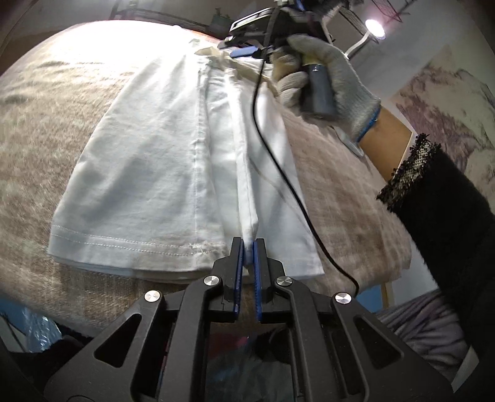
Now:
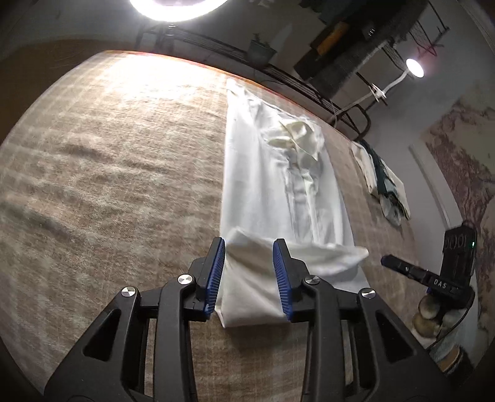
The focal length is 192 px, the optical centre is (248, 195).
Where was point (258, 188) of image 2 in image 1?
[171, 69]
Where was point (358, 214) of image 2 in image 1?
[297, 118]
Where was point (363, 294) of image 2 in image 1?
on the gripper
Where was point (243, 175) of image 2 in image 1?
[161, 63]
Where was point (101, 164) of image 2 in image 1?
[61, 66]
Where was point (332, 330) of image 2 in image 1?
on the gripper
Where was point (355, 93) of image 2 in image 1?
hidden
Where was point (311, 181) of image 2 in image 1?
[232, 77]
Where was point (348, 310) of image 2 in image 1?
on the gripper
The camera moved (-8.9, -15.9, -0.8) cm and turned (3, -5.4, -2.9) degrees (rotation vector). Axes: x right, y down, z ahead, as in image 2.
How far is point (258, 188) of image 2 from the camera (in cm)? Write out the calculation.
In image 1: (171, 69)
Lens distortion: too large to triangulate
Depth by eye: about 23.2 cm
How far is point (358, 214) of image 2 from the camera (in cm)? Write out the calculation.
In image 1: (297, 118)
Lens distortion: too large to triangulate
Depth by eye: about 33.5 cm
